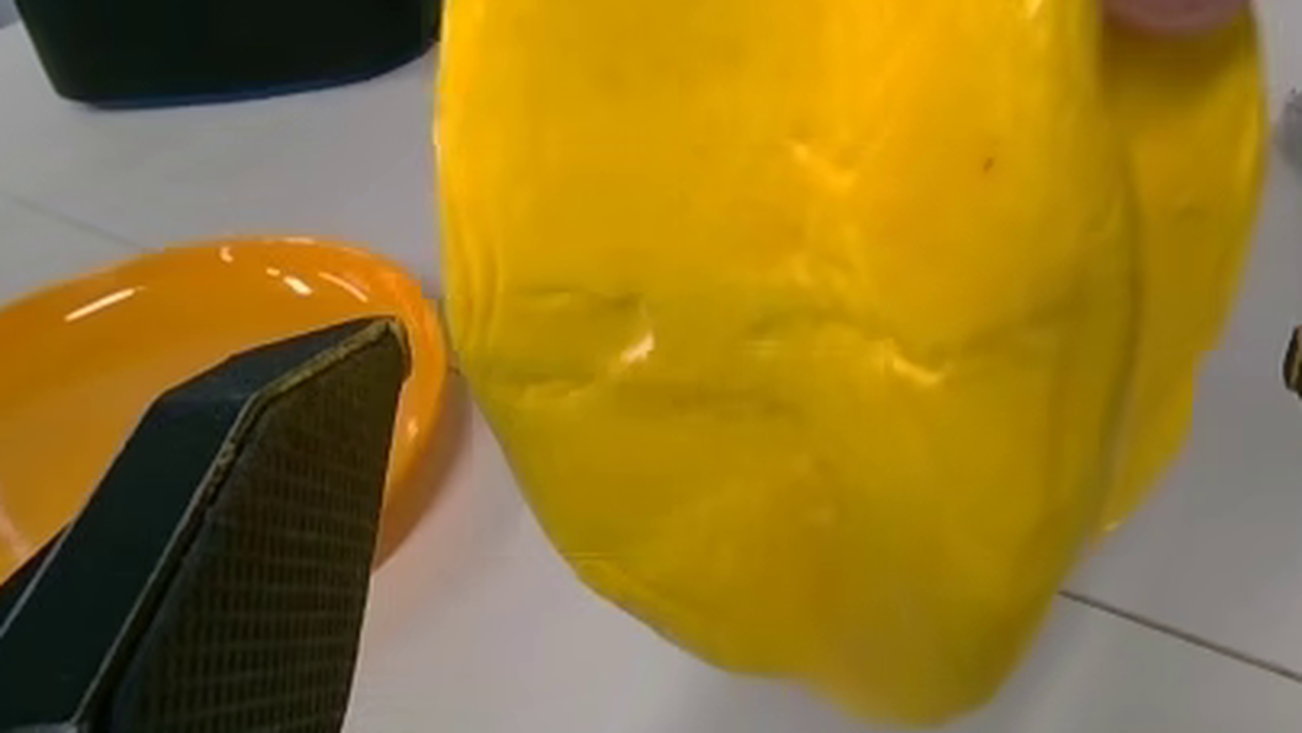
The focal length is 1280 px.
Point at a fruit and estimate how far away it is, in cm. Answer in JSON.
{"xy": [847, 249], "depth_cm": 8.1}
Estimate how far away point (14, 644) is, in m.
0.06
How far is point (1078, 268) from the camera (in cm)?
8.1
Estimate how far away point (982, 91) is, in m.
0.08
